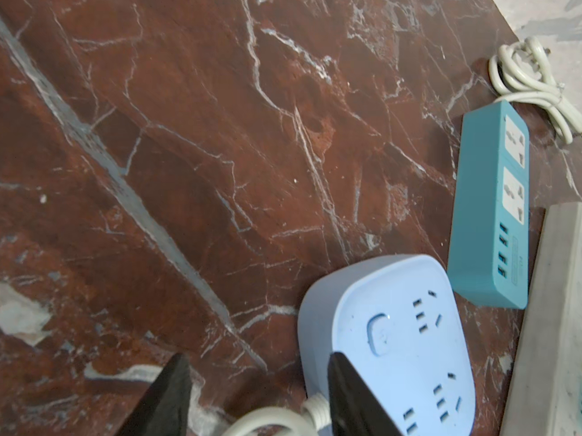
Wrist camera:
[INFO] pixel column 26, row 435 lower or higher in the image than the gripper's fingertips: Lower.
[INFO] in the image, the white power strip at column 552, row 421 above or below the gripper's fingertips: Below.
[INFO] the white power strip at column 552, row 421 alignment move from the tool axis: Right: 21 centimeters, then down: 14 centimeters.
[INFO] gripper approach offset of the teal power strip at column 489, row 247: 11 centimeters.
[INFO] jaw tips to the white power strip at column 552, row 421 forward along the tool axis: 6 centimeters.
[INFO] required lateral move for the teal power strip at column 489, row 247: Right.
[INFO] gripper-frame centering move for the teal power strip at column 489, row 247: Right: 16 centimeters, then down: 4 centimeters.
